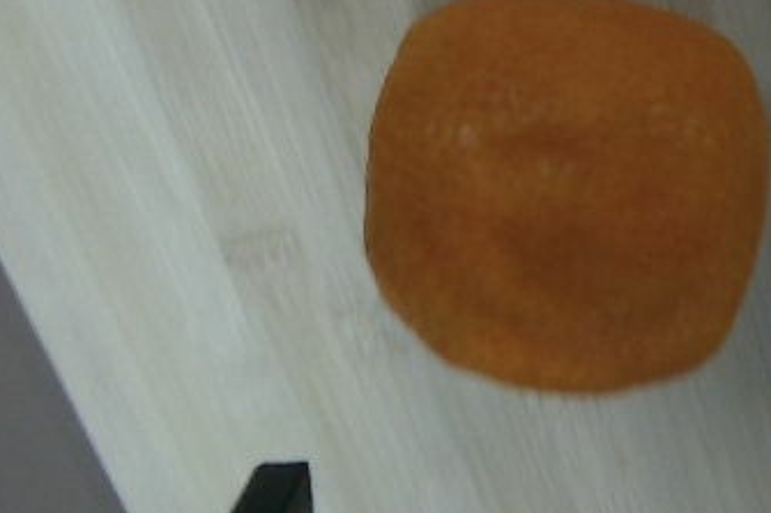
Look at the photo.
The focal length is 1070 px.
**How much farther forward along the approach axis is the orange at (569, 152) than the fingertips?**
Approx. 1.2 cm

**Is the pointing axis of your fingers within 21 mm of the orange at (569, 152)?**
No

